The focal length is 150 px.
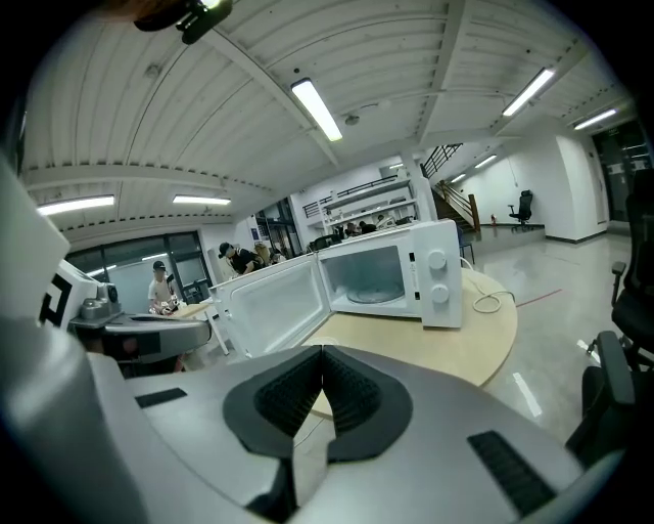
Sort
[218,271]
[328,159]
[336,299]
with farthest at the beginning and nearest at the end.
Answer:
1. [218,271]
2. [328,159]
3. [336,299]

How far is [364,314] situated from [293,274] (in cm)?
28.7

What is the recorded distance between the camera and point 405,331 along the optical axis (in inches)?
14.89

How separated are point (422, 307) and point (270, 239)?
220.02 inches

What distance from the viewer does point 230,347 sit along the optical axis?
6.695ft

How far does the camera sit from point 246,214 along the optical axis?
443.6cm

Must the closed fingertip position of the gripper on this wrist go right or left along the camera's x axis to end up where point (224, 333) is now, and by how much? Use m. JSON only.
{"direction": "left", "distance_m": 1.871}

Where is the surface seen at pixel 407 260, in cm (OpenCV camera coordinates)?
(21.7, -2.0, 36.6)

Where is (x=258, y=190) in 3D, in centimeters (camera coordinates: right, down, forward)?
(-163.8, -195.7, 349.4)

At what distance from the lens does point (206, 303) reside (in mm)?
1842

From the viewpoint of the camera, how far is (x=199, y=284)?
3823mm

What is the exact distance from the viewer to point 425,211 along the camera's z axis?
2833 mm

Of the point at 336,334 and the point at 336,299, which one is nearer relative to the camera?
the point at 336,334

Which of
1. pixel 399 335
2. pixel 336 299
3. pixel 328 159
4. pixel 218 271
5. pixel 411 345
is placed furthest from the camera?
pixel 218 271

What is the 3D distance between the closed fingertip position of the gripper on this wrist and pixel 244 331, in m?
0.309

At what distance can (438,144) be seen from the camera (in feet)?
7.922

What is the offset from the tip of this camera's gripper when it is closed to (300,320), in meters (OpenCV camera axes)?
(-0.065, 0.121, 0.385)

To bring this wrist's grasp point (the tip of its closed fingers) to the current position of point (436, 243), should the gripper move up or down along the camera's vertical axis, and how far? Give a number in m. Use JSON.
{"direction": "up", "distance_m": 0.106}

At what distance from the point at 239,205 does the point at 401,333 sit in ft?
16.088

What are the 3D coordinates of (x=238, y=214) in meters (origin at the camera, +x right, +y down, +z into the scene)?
(-2.714, -1.735, 4.467)

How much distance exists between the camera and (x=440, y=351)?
26.4cm

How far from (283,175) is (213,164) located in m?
1.693

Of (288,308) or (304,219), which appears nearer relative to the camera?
(288,308)

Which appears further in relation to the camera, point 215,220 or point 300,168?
point 215,220

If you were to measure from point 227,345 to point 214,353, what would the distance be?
0.254 metres

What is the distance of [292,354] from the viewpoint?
0.300 ft

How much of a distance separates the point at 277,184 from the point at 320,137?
199.3 cm
